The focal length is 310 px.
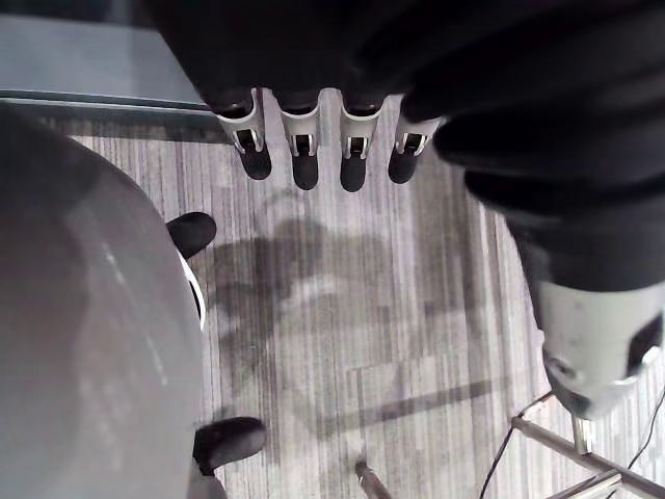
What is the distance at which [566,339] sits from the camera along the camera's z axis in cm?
9.0

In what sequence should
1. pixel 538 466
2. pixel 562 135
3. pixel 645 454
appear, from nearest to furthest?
pixel 562 135, pixel 538 466, pixel 645 454

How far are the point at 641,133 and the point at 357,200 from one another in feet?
2.030

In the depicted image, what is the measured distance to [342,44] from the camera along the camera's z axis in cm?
6.4

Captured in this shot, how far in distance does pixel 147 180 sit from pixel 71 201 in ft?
1.623

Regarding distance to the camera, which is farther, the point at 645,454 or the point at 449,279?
the point at 645,454

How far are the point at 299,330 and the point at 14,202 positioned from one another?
1.764 ft

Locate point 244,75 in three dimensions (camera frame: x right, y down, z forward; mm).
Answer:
(-24, -44, 77)

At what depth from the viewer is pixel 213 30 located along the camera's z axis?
66 millimetres

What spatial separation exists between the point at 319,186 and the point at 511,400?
66.9 centimetres

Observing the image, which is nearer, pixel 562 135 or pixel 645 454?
pixel 562 135

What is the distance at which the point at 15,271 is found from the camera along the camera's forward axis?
86mm

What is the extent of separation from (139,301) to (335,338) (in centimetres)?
52.4

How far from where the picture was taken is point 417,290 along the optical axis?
0.694 metres

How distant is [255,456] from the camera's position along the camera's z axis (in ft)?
1.884

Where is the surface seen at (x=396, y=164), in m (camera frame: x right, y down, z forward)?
(0.026, -0.047, 0.157)

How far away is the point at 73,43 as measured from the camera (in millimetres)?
389

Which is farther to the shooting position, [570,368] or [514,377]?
[514,377]

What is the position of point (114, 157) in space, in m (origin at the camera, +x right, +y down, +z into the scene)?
(-0.374, -0.167, 0.522)

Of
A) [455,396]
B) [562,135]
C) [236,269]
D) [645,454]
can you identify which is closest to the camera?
[562,135]

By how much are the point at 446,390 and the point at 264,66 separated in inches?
29.77

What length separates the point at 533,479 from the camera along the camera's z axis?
2.540 feet

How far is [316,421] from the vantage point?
2.007ft
